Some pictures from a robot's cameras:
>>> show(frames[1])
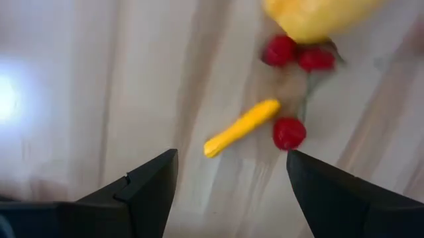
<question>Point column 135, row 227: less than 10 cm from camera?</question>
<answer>Yes</answer>
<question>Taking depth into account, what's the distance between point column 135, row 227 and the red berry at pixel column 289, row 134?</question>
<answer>My estimate is 11.1 cm.</answer>
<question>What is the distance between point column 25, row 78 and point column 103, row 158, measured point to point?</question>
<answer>Looks like 8.8 cm.</answer>
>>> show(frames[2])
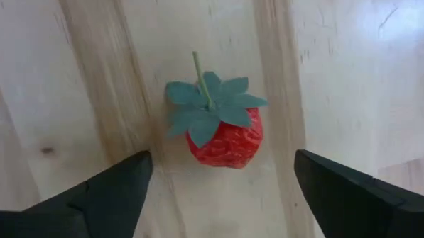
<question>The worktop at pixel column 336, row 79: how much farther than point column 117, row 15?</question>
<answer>Roughly 2.6 cm farther from the camera.</answer>
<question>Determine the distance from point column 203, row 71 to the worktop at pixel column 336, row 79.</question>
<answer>Looks like 6.7 cm.</answer>
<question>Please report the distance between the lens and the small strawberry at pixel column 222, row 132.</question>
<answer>The small strawberry at pixel column 222, row 132 sits about 9.4 cm away.</answer>
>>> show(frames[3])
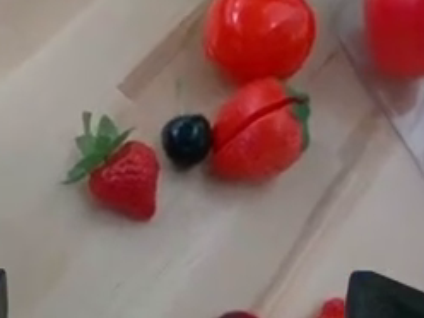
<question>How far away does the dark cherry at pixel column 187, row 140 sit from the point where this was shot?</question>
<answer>That's 25.8 cm.</answer>
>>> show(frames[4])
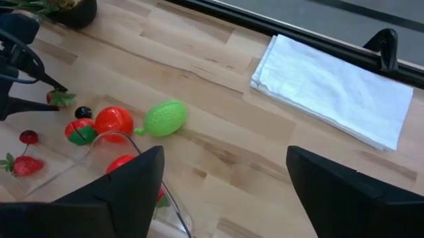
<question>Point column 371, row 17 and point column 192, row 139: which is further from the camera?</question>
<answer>point column 371, row 17</answer>
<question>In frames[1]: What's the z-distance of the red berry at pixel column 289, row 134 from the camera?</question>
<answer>The red berry at pixel column 289, row 134 sits about 14.2 cm away.</answer>
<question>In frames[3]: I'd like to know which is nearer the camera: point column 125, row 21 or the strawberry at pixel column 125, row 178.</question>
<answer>Closer: the strawberry at pixel column 125, row 178</answer>
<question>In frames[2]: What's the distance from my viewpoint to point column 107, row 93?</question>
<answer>Maybe 9.5 cm.</answer>
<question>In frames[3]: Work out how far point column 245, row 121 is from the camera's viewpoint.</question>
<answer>The depth is 25.2 cm.</answer>
